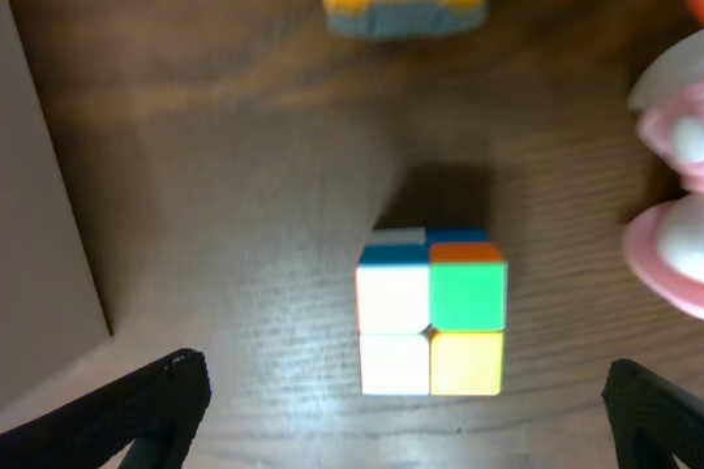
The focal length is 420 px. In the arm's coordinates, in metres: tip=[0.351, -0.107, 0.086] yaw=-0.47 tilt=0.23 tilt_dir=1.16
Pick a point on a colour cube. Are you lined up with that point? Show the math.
Colour cube: at (430, 271)
Going straight down, the gripper lands at: (405, 308)
Error right in the picture ≈ 0.008 m
Error up in the picture ≈ 0.013 m
Picture right, in the arm's axes = (cos(yaw), sin(yaw)) = (cos(-0.47), sin(-0.47)) = (0.892, -0.453)
Picture up, in the arm's axes = (-sin(yaw), cos(yaw)) = (0.453, 0.892)
Move = error right × picture right + error up × picture up = 0.008 × (0.892, -0.453) + 0.013 × (0.453, 0.892) = (0.013, 0.008) m
New position = tip + move = (0.351, -0.107) + (0.013, 0.008) = (0.364, -0.099) m
Distance to move = √(0.013² + 0.008²) = 0.015 m
Lined up (within 0.02 m)? 0.015 < 0.02, so yes
